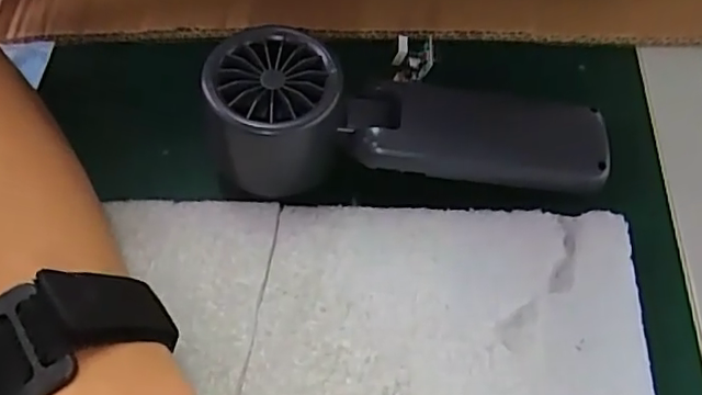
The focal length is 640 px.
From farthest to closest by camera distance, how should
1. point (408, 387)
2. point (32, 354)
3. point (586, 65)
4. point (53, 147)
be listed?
point (586, 65), point (53, 147), point (408, 387), point (32, 354)

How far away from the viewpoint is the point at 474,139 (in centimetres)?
26.6

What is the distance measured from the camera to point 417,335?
0.239 metres

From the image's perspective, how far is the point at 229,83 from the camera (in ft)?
0.798

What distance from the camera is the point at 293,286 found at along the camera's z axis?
25.2 centimetres

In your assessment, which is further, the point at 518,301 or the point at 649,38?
the point at 649,38

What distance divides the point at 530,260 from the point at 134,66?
0.757 feet

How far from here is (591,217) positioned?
0.259 meters

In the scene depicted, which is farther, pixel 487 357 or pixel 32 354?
pixel 487 357

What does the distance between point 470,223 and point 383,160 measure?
44mm

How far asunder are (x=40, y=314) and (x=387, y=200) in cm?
13.7

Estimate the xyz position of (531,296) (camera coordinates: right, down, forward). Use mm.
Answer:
(68, 37, 242)

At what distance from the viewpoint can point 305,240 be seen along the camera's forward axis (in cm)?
26.4

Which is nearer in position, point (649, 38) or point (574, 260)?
point (574, 260)

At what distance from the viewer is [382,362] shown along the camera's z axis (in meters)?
0.236

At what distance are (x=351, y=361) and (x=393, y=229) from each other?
0.057 meters

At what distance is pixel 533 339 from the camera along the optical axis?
23.5cm

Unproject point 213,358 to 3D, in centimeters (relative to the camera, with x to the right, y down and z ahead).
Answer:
(-5.1, 6.0, 24.0)

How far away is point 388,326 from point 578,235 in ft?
0.278

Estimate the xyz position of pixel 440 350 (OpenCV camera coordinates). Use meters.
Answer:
(0.033, 0.056, 0.235)

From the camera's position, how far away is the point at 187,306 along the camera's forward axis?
251mm

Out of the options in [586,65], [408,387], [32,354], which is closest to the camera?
[32,354]

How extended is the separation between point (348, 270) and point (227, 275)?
0.158 feet
